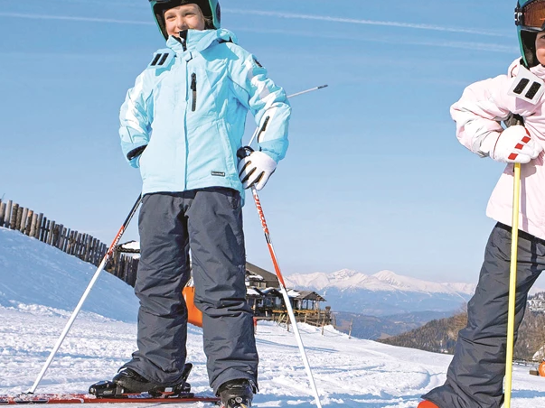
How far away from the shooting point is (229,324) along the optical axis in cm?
356

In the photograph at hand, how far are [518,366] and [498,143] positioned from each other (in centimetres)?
1776

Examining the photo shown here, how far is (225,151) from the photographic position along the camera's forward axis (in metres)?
3.76

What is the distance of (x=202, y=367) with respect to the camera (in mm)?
6271

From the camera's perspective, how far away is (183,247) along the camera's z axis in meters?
3.90

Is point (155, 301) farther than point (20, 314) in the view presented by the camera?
No

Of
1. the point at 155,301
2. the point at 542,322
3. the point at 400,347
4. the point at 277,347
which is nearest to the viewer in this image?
the point at 155,301

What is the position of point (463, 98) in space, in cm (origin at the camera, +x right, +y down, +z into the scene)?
(98, -54, 344)

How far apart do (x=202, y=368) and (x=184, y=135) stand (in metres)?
2.97

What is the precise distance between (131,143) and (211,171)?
0.66 m

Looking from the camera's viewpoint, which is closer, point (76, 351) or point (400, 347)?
point (76, 351)

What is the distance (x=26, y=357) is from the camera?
5.86 m

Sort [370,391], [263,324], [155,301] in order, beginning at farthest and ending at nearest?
1. [263,324]
2. [370,391]
3. [155,301]

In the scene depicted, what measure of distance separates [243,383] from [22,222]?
23.8m

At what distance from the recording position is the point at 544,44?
10.8 ft

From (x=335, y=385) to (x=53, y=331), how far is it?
441 centimetres

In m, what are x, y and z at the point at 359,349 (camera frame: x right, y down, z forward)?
(1.92, 3.22, 15.10)

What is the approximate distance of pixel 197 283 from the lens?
3.69 meters

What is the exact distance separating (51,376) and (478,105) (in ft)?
11.0

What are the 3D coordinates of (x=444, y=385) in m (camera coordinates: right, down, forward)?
(0.87, 0.93, 3.44)

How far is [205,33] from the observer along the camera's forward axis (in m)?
3.93

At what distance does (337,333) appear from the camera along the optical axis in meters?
30.4

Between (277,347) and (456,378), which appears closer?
(456,378)
